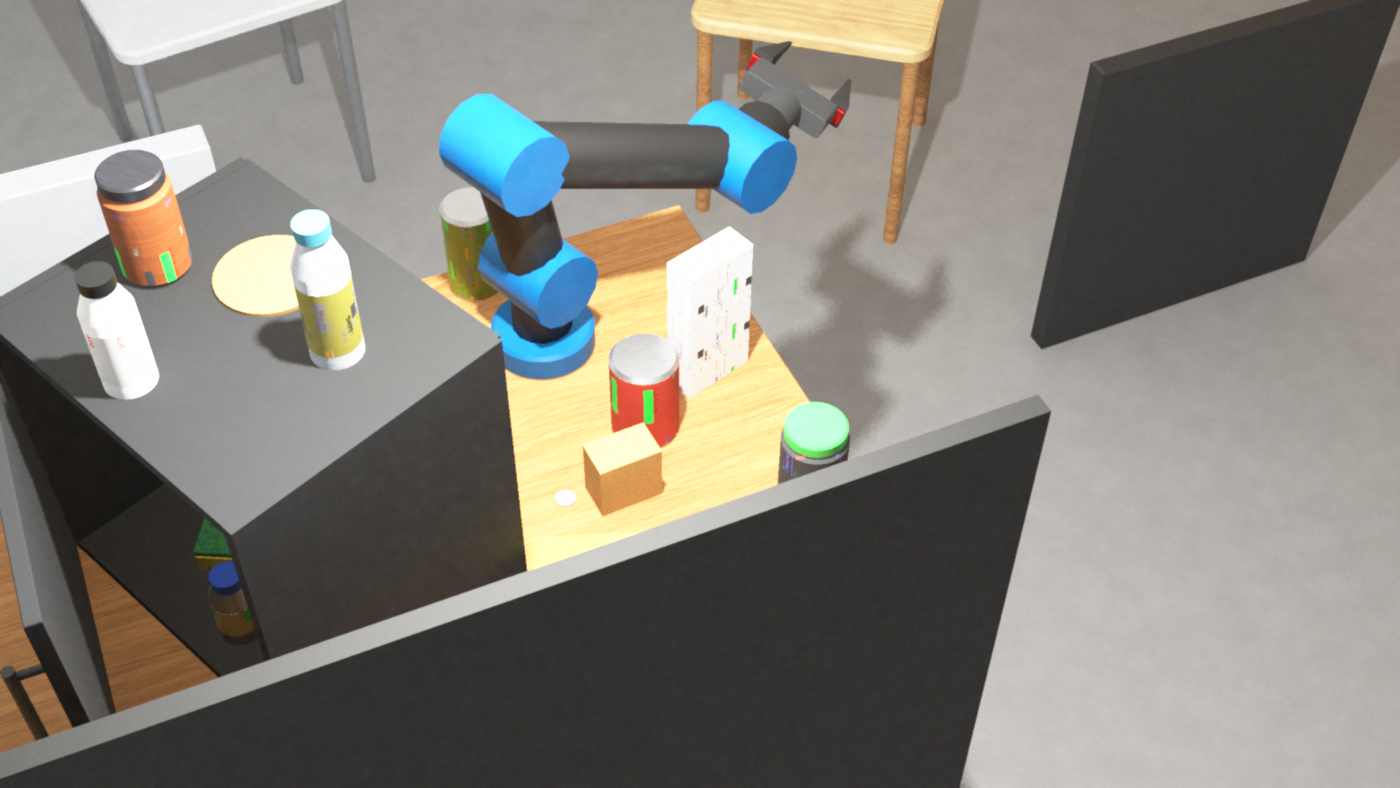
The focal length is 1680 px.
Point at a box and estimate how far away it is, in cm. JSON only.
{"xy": [622, 469], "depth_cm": 170.0}
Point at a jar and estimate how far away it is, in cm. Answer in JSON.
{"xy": [142, 217], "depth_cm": 142.6}
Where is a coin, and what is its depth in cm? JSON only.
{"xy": [565, 498], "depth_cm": 175.2}
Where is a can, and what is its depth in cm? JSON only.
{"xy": [465, 242], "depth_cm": 188.2}
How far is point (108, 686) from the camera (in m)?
1.576
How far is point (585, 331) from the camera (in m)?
1.872
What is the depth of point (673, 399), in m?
1.762
